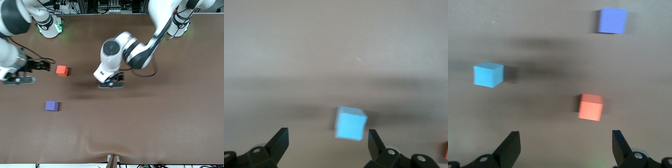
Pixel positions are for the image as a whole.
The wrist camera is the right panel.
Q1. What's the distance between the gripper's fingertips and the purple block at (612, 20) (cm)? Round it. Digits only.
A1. 32

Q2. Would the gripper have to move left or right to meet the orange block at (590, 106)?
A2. right

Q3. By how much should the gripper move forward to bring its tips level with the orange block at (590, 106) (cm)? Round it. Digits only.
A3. 31

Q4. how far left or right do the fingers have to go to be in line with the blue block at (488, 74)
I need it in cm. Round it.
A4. left by 25

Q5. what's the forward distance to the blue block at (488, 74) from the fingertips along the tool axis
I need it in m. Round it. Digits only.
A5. 0.31

